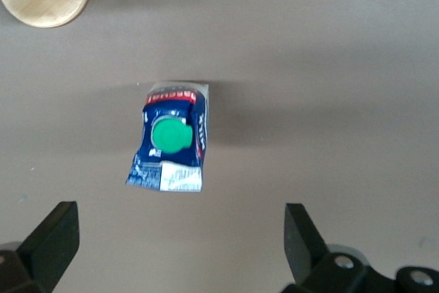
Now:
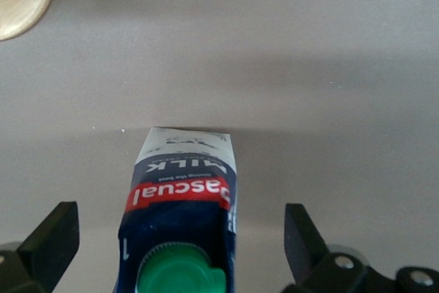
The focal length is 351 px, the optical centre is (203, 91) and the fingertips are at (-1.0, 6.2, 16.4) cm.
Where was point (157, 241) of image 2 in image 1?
[160, 116]
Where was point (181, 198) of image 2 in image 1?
[171, 98]
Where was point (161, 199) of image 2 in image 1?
[162, 99]
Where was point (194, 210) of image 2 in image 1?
[178, 104]
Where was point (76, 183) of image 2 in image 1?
[107, 119]
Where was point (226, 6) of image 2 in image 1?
[203, 0]
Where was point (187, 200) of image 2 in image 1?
[174, 99]
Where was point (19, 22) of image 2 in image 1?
[68, 14]
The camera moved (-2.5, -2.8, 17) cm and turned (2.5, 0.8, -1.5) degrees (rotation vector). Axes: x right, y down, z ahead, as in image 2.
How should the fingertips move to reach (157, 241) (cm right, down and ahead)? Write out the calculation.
In image 1: (160, 116)
Lens distortion: small
Without the rotation = (160, 116) rotated by (-2.5, -0.8, 1.5) degrees = (154, 130)
Parallax in y = 130 - 241 = -111 px
Pixels from centre = 130 - 91 = 39 px
Depth = (focal length · move down - pixels from centre · move ahead) / parallax = (351 · (-2.8) - 39 · 17) / (-111) = (-982.8 - 663) / (-111) = -1645.8 / (-111) = 14.8 cm
Right of the camera = (x - centre x) · depth / focal length = (157 - 203) · 14.8 / 351 = -1.9 cm
Down from the camera = (y - centre y) · depth / focal length = (241 - 91) · 14.8 / 351 = 6.3 cm
Offset = (right, down, depth) - fingertips = (-1.9, 6.3, 14.8) - (-1.0, 6.2, 16.4) = (-0.9, 0.1, -1.6) cm
Between the fingers? yes
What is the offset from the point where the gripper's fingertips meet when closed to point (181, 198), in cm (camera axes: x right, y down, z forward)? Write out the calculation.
In image 1: (171, 98)
Lens distortion: small
Without the rotation = (171, 98) rotated by (-2.5, -0.8, 1.5) degrees = (166, 112)
Parallax in y = 112 - 198 = -86 px
Pixels from centre = 112 - 91 = 21 px
Depth = (focal length · move down - pixels from centre · move ahead) / parallax = (351 · (-2.8) - 21 · 17) / (-86) = (-982.8 - 357) / (-86) = -1339.8 / (-86) = 15.6 cm
Right of the camera = (x - centre x) · depth / focal length = (181 - 203) · 15.6 / 351 = -1.0 cm
Down from the camera = (y - centre y) · depth / focal length = (198 - 91) · 15.6 / 351 = 4.8 cm
Offset = (right, down, depth) - fingertips = (-1.0, 4.8, 15.6) - (-1.0, 6.2, 16.4) = (0.0, -1.4, -0.8) cm
Between the fingers? maybe
